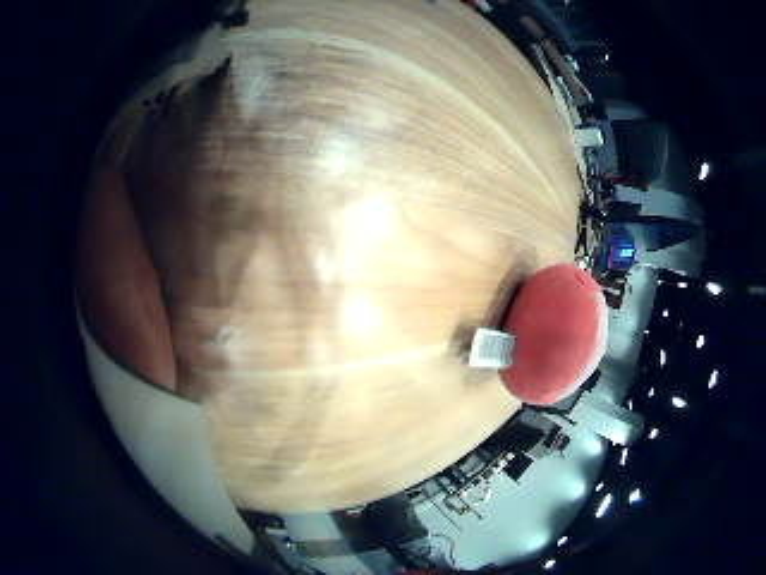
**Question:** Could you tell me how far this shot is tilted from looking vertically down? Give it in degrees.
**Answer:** Around 30°

